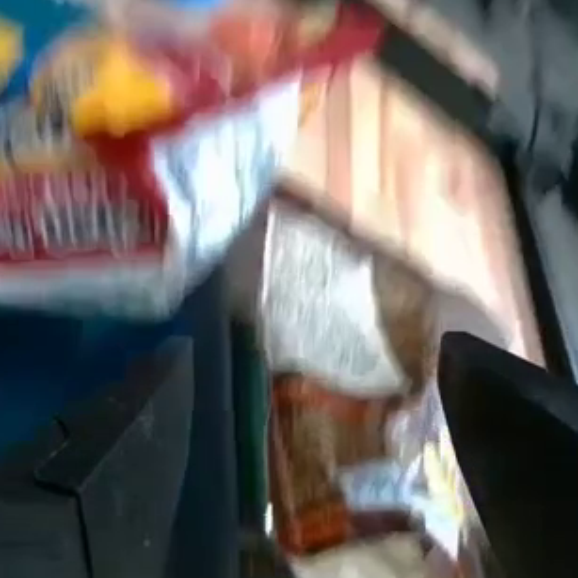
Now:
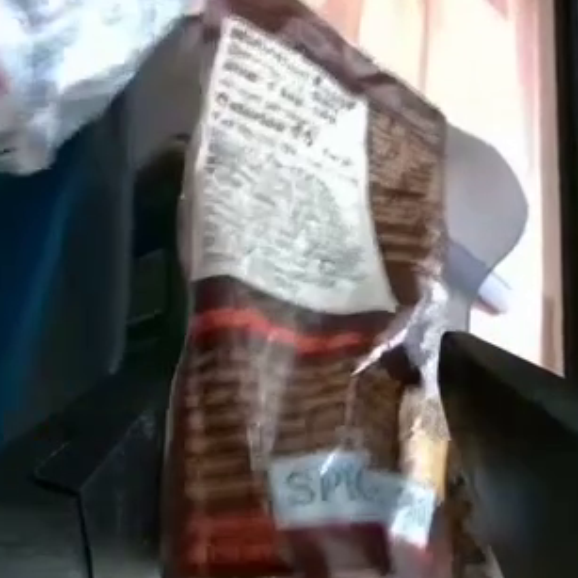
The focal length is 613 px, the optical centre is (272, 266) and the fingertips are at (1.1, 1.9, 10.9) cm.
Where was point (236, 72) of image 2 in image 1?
[279, 246]
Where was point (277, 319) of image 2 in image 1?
[328, 397]
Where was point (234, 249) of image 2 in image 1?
[294, 354]
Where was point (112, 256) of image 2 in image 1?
[219, 365]
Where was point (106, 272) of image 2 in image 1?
[216, 378]
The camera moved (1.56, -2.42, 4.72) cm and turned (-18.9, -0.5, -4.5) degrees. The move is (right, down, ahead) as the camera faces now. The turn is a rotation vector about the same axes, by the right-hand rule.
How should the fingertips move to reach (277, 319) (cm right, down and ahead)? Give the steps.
Match in image 1: (328, 397)
Lens distortion: small
Corrected for the turn = (328, 397) rotated by (18.9, 0.5, 4.5) degrees = (330, 197)
Disparity in y = 197 − 319 = -122 px
Pixels from centre = 197 − 266 = -69 px
Depth = (focal length × move down − pixels from centre × move ahead) / disparity = (613 × (-2.42) − (-69) × 4.72) / (-122) = (-1483.46 − (-325.68)) / (-122) = -1157.78 / (-122) = 9.5 cm
Right of the camera = (x − centre x) × depth / focal length = (277 − 272) × 9.5 / 613 = 0.1 cm
Down from the camera = (y − centre y) × depth / focal length = (319 − 266) × 9.5 / 613 = 0.8 cm
Offset = (right, down, depth) − fingertips = (0.1, 0.8, 9.5) − (1.1, 1.9, 10.9) = (-1.0, -1.1, -1.4) cm
Would the fingertips close on that exact spot? maybe
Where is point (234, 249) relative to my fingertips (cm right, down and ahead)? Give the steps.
Match in image 1: (294, 354)
Lens distortion: small
Corrected for the turn = (294, 354) rotated by (18.9, 0.5, 4.5) degrees = (301, 152)
Disparity in y = 152 − 249 = -97 px
Pixels from centre = 152 − 266 = -114 px
Depth = (focal length × move down − pixels from centre × move ahead) / disparity = (613 × (-2.42) − (-114) × 4.72) / (-97) = (-1483.46 − (-538.08)) / (-97) = -945.38 / (-97) = 9.7 cm
Right of the camera = (x − centre x) × depth / focal length = (234 − 272) × 9.7 / 613 = -0.6 cm
Down from the camera = (y − centre y) × depth / focal length = (249 − 266) × 9.7 / 613 = -0.3 cm
Offset = (right, down, depth) − fingertips = (-0.6, -0.3, 9.7) − (1.1, 1.9, 10.9) = (-1.7, -2.2, -1.2) cm
Would the fingertips close on that exact spot? no
